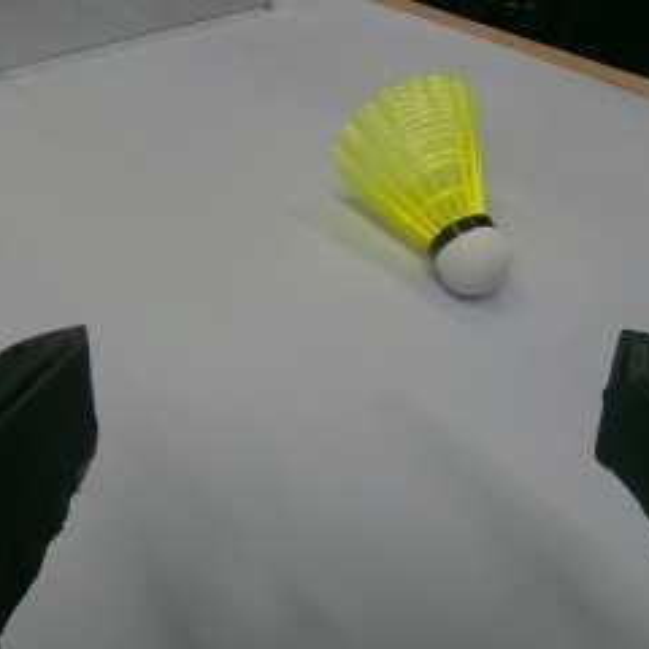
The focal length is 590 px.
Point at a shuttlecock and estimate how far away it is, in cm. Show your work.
Position in the image: (406, 155)
Edges: (395, 84), (435, 269)
Apparent span = sqrt((435 - 395)^2 + (269 - 84)^2) = 189 px
Real span: about 7.4 cm
Depth = focal length * real span / apparent span = 590 * 7.4 / 189 = 23.1 cm
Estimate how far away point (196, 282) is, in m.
0.223
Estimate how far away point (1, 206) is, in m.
0.251
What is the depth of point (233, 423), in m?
0.177
